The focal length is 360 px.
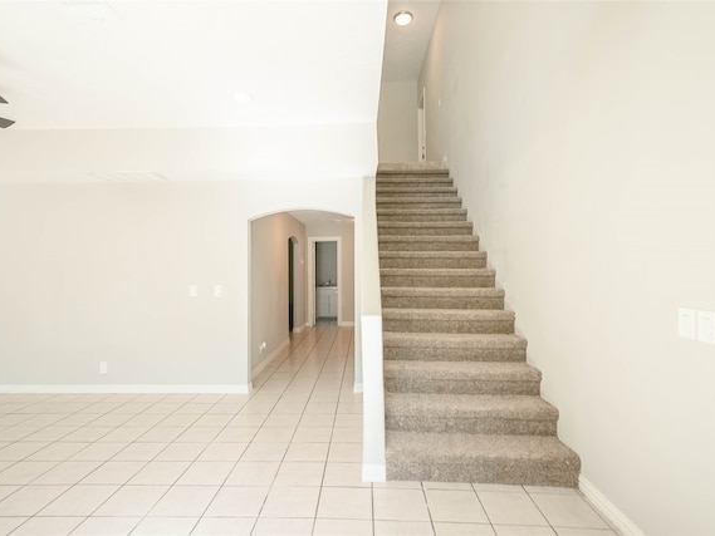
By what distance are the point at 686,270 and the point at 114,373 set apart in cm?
498

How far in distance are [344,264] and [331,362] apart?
11.7 ft

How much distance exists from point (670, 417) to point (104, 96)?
13.3 ft

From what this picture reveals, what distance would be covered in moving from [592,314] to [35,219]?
5.46 m

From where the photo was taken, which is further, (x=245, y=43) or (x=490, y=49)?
(x=490, y=49)

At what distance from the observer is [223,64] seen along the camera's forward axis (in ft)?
7.89

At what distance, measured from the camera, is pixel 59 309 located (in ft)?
13.3

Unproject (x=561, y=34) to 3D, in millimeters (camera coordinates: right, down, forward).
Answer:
(1311, -1507, 2359)

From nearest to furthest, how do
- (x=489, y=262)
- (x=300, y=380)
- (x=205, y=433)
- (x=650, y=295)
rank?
(x=650, y=295) → (x=205, y=433) → (x=489, y=262) → (x=300, y=380)

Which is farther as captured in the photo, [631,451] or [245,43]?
[245,43]

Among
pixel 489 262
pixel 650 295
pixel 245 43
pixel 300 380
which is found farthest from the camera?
pixel 300 380

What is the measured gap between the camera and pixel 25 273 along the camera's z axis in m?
4.04

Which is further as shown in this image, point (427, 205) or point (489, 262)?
point (427, 205)

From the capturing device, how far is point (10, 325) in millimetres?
4039

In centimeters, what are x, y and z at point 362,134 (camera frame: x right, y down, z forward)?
(5, -126, 342)

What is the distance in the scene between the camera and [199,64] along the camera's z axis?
239 centimetres

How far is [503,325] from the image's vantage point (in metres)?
3.10

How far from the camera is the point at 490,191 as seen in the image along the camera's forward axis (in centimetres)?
362

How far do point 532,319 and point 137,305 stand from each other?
4.06 metres

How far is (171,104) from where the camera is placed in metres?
2.96

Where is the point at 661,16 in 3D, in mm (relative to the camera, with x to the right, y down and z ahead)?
(1281, -1059, 1554)

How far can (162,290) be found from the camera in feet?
13.3

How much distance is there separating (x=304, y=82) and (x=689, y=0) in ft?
6.92
